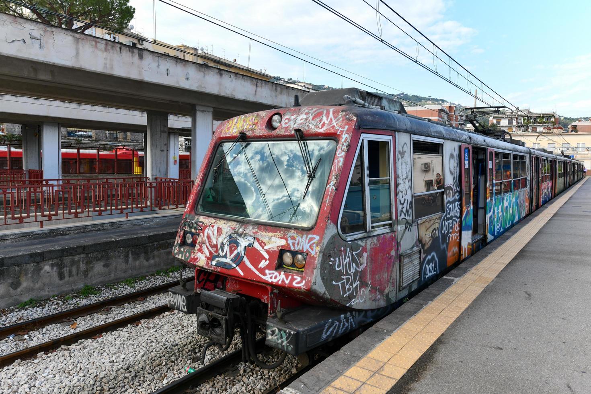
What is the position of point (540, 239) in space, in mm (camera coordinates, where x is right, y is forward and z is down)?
(5730, 9633, 1000)

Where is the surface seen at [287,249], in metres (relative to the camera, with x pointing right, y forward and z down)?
(-0.08, 3.97, 0.50)

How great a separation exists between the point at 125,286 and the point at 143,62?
7.03 metres

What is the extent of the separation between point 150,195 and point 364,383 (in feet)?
30.6

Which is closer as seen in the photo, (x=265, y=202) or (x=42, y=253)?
(x=265, y=202)

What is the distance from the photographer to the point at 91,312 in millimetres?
6730

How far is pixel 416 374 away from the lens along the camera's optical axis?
11.5ft

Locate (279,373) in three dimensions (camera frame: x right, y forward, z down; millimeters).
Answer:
(-177, 4594, 1967)

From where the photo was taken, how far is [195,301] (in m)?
4.55

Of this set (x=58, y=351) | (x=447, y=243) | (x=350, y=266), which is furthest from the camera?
(x=447, y=243)

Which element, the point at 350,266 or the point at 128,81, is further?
the point at 128,81

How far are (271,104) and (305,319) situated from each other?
520 inches

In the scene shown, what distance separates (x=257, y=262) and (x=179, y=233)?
1.40 m

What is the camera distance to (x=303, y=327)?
3.73 metres

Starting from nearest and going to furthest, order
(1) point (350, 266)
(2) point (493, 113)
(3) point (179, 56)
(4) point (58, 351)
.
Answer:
(1) point (350, 266) → (4) point (58, 351) → (2) point (493, 113) → (3) point (179, 56)

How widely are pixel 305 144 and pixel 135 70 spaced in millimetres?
9468

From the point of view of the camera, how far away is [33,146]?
87.2 feet

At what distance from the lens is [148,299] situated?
7312 mm

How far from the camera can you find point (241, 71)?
218ft

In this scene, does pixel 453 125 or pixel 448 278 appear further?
pixel 453 125

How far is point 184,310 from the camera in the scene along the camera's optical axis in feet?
14.9

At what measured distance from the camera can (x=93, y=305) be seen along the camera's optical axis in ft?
22.5

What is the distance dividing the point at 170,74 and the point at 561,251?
11.4 meters
